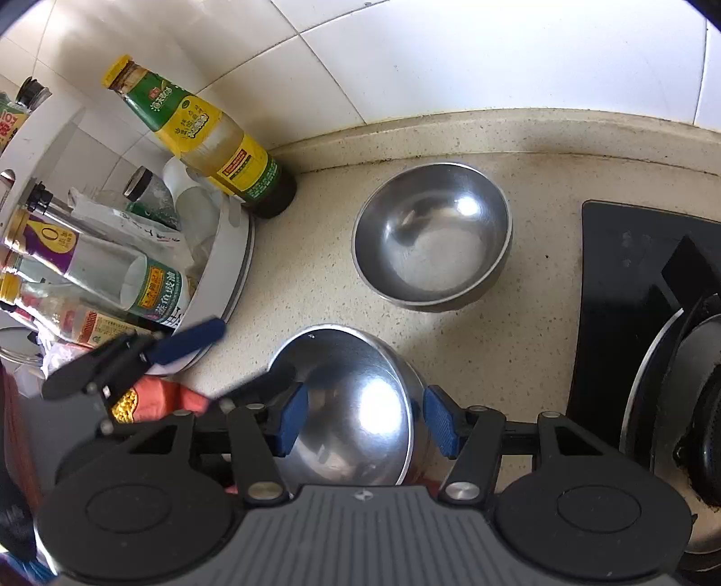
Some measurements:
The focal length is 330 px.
Query: What distance is the spot at (483, 375) from the camera at? Tell me briefly.
Result: The spot at (483, 375) sits about 22 centimeters away.
Query: How much further away from here is the spot at (576, 176) than the spot at (182, 529)? Tell me briefly.
Result: About 19 centimeters.
Query: If I'm looking through this camera, how far away is the spot at (314, 313)? Tell me briefly.
Result: 31 centimeters, roughly.
Query: Between the spot at (182, 529) and the spot at (242, 164), what's the distance? Tell me briefly.
Result: I get 35 centimeters.
Query: Of the spot at (242, 164) and the spot at (455, 32), which lies nearer to the camera? Tell me briefly.
Result: The spot at (455, 32) is in front.
Query: In this picture, how far from the camera is the spot at (502, 373)? Tell me briefly.
Result: I'd say 22 centimeters.
